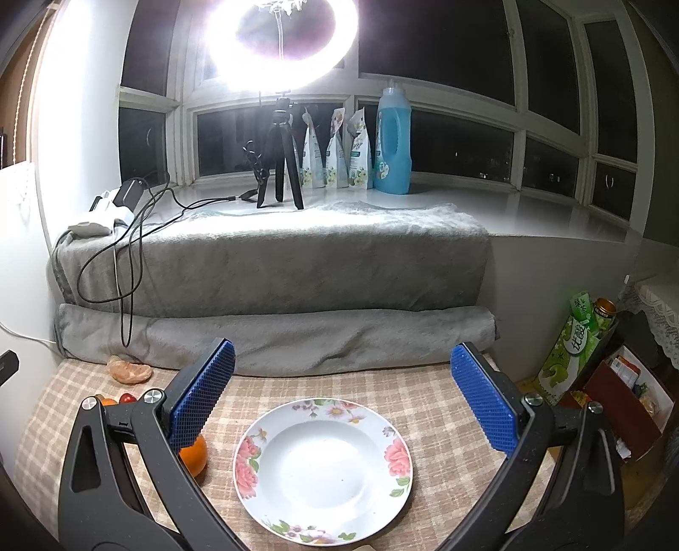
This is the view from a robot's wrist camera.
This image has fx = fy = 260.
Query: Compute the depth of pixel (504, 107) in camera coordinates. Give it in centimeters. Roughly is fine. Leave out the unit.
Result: 92
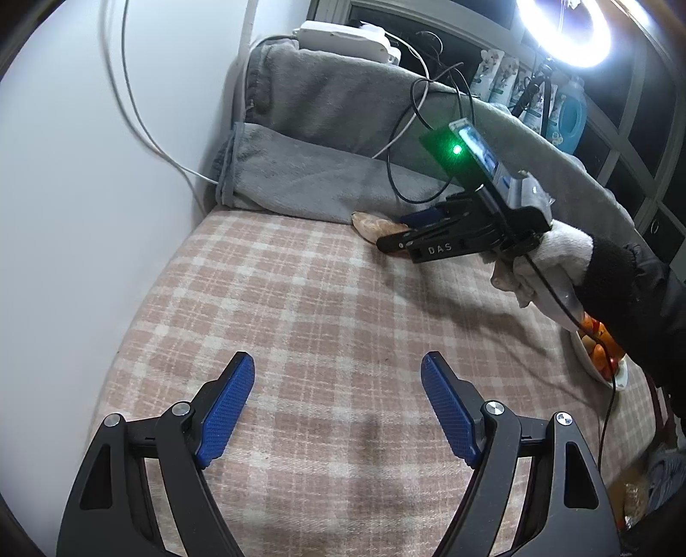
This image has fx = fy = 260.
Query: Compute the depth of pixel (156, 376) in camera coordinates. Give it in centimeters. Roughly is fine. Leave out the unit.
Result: 15
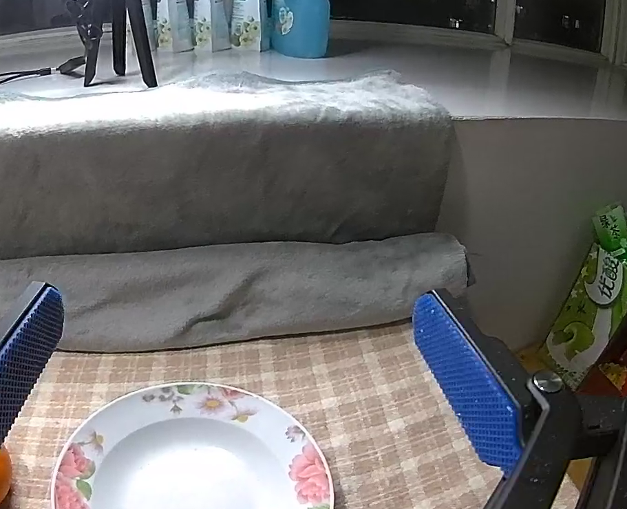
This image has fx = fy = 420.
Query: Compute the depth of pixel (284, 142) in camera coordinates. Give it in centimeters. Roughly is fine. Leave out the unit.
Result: 35
